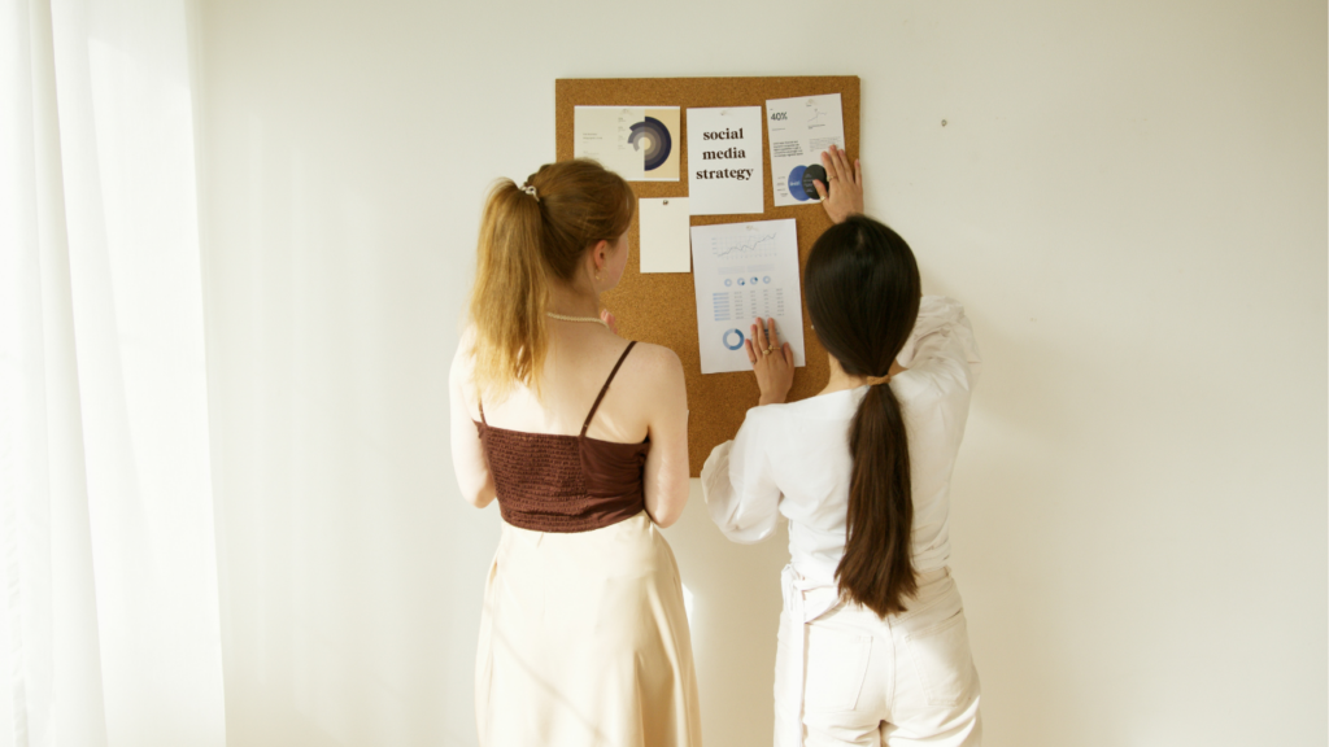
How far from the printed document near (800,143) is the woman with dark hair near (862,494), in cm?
approximately 82.1 centimetres
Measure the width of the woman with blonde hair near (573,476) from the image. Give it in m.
approximately 0.367 metres
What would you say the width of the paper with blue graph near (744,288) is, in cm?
approximately 23.5 centimetres
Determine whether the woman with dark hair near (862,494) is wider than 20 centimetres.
yes
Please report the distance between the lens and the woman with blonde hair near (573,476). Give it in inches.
approximately 50.2 inches
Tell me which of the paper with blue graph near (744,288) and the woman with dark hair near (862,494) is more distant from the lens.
the paper with blue graph
